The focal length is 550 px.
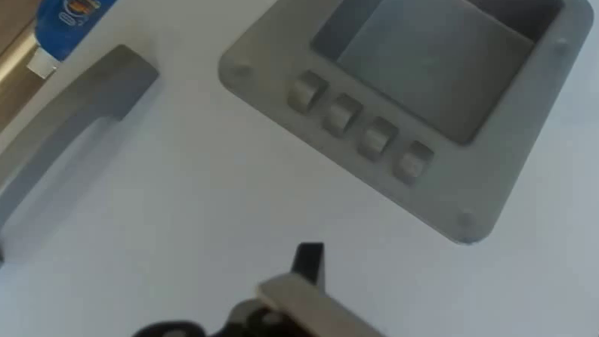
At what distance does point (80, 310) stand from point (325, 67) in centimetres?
13.7

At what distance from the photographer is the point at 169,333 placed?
0.337 feet

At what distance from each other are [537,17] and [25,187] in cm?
23.2

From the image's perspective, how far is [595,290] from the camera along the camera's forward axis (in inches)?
8.47

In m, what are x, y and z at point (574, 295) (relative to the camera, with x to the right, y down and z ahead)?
(0.113, 0.052, 0.215)

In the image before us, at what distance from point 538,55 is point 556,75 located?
0.038 ft

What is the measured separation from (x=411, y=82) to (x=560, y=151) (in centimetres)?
7.6

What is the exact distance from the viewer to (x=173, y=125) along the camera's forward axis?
9.40 inches

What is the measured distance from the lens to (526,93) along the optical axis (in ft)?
0.757

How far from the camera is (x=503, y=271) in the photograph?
0.219 metres

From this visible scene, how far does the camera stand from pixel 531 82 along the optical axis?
0.762 feet

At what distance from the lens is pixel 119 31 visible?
0.249 metres

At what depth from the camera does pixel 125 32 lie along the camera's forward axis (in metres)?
0.249

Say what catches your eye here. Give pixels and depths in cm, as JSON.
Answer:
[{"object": "dispenser panel", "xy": [405, 77], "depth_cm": 26.5}, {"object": "handle", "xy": [35, 175], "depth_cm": 22.1}]

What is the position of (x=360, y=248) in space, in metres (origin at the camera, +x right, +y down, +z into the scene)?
(0.025, 0.033, 0.224)
